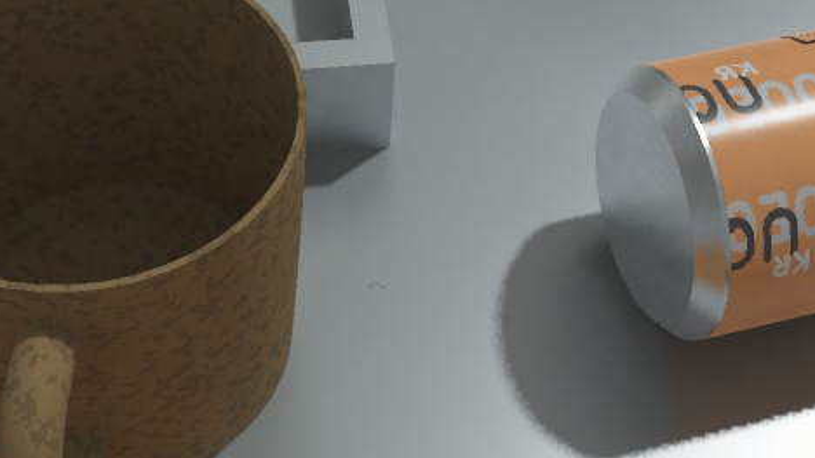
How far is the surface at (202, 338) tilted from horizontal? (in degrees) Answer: 88
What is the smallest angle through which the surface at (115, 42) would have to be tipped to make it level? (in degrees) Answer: 88
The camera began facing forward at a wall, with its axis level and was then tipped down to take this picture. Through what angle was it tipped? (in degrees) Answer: 52
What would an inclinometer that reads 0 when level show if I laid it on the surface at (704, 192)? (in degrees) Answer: 55
